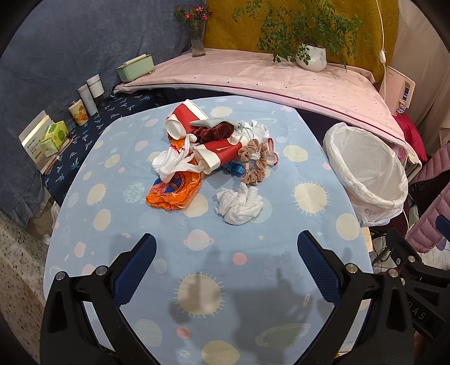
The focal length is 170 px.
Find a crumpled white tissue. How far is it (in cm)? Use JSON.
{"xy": [240, 206], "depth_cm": 24.3}
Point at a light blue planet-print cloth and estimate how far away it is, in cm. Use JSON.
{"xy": [197, 247], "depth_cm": 23.7}
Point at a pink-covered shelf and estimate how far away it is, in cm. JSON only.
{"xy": [253, 76], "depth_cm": 56.3}
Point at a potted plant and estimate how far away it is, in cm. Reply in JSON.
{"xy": [312, 56], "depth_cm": 56.8}
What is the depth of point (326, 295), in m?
0.062
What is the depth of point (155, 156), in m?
0.368
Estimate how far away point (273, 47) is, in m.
0.577
